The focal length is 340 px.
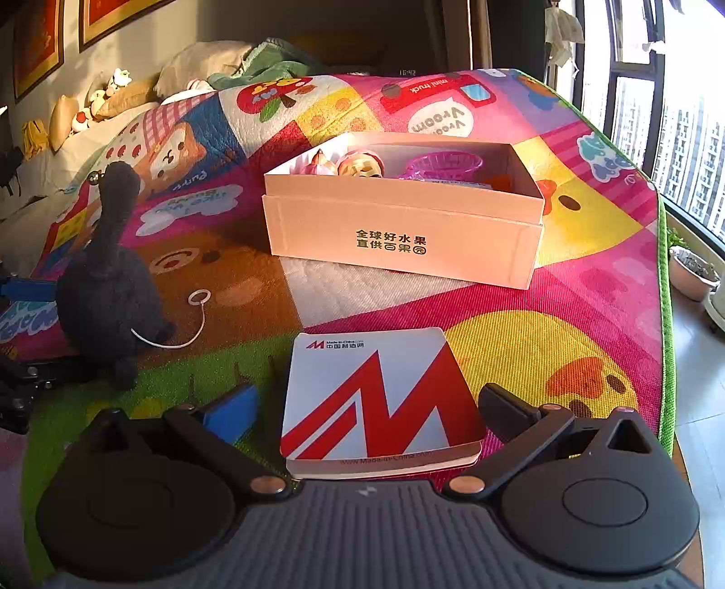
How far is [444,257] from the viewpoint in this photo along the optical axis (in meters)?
0.228

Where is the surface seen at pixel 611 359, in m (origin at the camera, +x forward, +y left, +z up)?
(0.168, -0.152, -0.033)

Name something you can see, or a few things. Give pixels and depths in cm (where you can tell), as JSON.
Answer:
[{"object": "ring", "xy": [200, 298]}, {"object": "cardboard box", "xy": [403, 240], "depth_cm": 22.8}, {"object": "play mat", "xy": [567, 326], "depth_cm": 19.5}, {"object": "pink plastic basket", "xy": [451, 164], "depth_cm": 33.6}, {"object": "square notepad", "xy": [379, 398], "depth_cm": 13.4}]

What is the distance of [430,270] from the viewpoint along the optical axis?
0.776 feet

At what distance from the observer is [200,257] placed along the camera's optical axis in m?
0.274

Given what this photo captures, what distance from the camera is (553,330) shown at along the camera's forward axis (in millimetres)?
193

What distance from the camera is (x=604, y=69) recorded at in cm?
191.1

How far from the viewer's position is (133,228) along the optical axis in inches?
13.60

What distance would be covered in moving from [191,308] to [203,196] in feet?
0.910

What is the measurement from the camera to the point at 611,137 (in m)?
2.176

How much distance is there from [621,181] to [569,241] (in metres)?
0.175

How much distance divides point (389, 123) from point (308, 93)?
14.2cm

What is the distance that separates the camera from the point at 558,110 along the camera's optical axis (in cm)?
39.5

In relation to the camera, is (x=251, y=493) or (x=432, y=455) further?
(x=432, y=455)

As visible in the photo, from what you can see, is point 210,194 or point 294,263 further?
point 210,194

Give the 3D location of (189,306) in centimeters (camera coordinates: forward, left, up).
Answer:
(21.9, 12.7, 0.0)

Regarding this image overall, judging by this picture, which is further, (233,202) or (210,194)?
(210,194)

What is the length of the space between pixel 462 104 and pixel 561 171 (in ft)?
0.535
